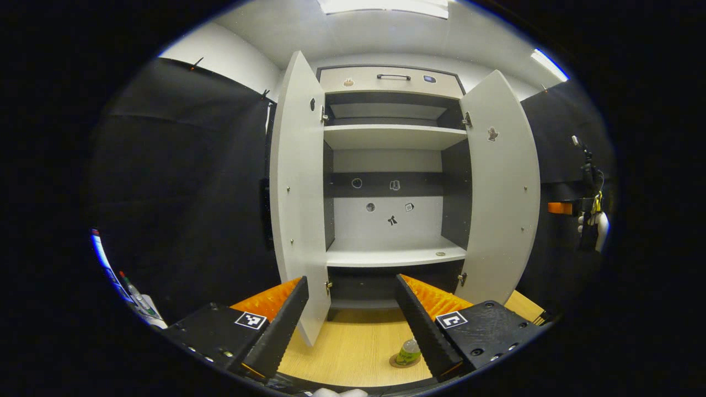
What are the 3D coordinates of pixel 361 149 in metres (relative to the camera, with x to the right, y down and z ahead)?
(0.018, -0.237, 0.687)

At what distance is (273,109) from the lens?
0.917 m

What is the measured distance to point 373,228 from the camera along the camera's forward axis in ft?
2.356

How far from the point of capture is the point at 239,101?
24.66 inches

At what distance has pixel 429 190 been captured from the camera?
0.703m

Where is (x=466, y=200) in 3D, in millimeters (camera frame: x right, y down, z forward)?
(352, -6, 495)

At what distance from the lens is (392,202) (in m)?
0.708

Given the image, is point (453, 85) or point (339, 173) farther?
point (339, 173)

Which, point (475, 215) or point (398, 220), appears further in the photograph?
point (398, 220)

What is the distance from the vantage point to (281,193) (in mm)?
245

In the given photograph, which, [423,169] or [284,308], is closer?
[284,308]

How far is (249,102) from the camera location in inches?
27.37

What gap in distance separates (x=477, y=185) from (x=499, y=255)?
0.232 metres

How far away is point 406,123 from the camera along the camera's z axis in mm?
661

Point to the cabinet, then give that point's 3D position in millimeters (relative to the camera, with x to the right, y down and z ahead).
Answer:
(392, 137), at (113, -231, 519)

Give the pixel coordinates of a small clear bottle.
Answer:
[410,349]

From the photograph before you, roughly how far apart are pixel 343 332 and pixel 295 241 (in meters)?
0.507

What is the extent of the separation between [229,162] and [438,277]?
112.9 cm

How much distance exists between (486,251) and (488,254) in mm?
12
